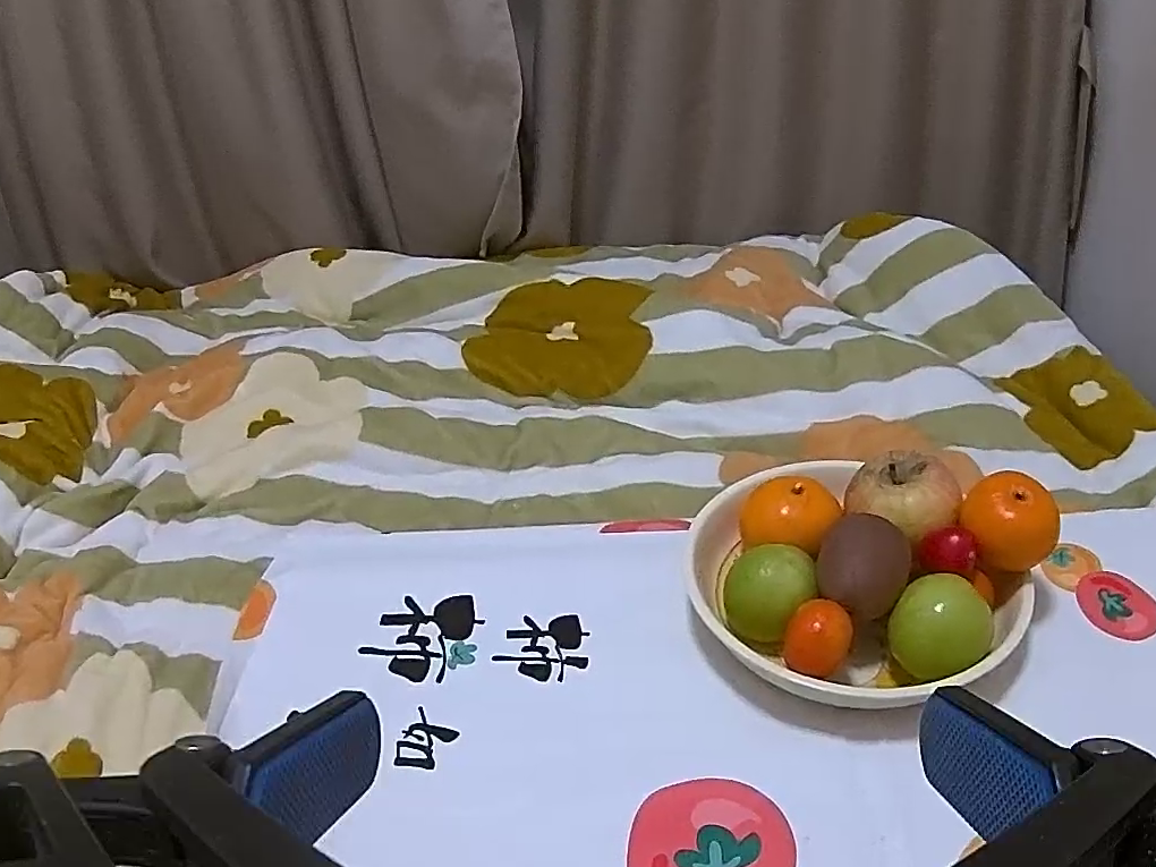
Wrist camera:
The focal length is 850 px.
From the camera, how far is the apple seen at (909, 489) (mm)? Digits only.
459

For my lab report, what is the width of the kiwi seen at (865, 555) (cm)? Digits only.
4.9

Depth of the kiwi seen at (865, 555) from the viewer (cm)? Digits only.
41.7

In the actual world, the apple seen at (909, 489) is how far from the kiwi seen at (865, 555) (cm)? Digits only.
6.6

